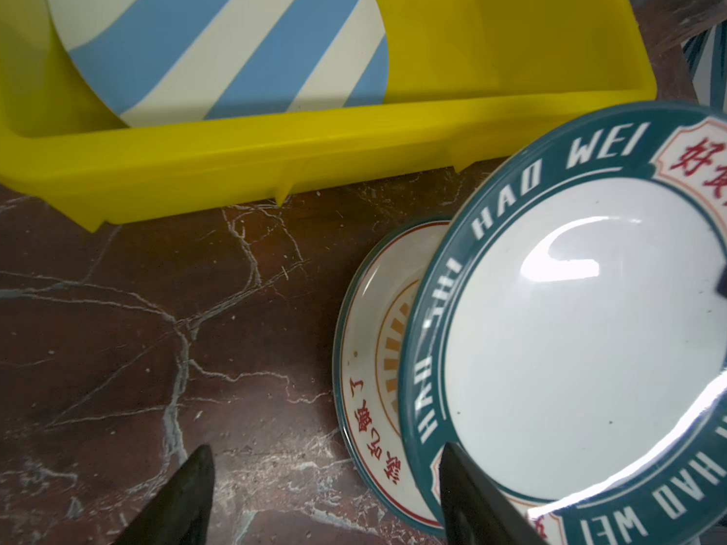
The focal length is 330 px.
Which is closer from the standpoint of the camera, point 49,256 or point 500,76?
point 49,256

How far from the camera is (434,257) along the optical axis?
123 mm

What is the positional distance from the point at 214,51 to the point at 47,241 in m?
0.139

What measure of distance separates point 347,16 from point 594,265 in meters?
0.218

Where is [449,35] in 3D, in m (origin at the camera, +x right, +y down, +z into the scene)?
(0.074, -0.198, 0.302)

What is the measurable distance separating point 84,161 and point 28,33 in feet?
0.260

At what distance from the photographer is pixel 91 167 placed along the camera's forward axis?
0.288ft

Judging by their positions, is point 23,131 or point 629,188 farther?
point 629,188

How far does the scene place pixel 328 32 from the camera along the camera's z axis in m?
0.228

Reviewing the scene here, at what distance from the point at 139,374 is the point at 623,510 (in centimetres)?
25.7

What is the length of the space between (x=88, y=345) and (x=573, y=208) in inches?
9.43

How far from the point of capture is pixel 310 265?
21.8cm

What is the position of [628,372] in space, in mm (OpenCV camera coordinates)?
(128, 46, 176)

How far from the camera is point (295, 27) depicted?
21.7 centimetres

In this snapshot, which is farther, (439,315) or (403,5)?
(403,5)

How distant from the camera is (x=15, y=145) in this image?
8.0 centimetres

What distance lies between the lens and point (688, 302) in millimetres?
172

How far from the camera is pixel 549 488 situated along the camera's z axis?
172mm

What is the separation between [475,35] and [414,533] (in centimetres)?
38.9

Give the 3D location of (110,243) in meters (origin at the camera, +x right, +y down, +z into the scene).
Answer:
(-0.141, -0.015, 0.166)

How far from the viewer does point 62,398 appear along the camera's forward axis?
0.148 meters

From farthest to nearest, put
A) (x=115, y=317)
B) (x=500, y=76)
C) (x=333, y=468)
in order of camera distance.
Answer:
(x=500, y=76)
(x=333, y=468)
(x=115, y=317)

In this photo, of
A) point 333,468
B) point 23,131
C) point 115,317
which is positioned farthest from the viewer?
point 333,468
